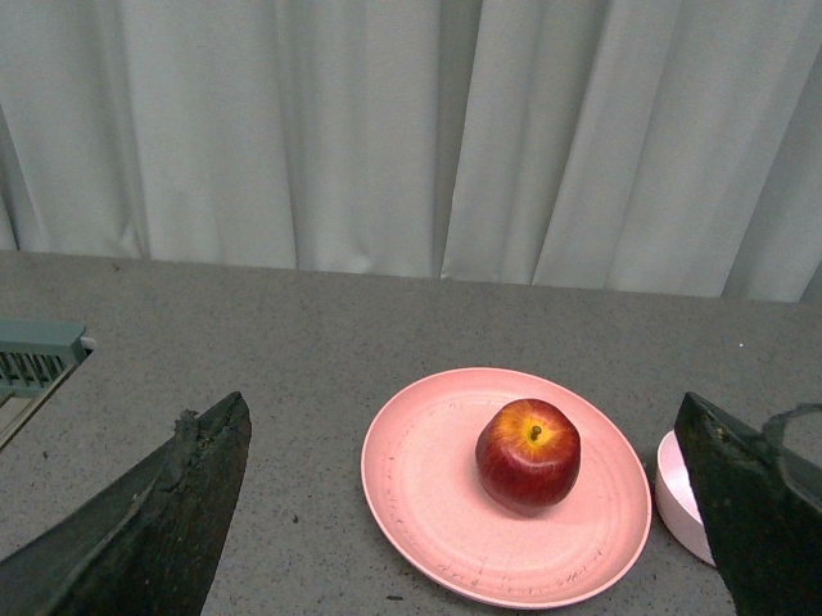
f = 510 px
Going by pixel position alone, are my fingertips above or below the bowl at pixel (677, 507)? In the image, the fingertips are above the bowl at pixel (677, 507).
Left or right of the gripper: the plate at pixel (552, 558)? I'd say right.
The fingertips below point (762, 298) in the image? Yes.
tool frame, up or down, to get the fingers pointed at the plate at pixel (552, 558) Shift down.
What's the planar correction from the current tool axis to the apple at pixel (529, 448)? The gripper should go 7.6 cm right and 19.9 cm down.
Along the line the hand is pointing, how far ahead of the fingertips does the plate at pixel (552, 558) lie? About 15.3 cm.
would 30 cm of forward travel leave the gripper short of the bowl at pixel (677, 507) no
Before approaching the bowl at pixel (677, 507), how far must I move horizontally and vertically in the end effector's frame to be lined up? Aligning the claw with the bowl at pixel (677, 507) in the end effector's frame takes 18.6 cm right and 24.1 cm down.
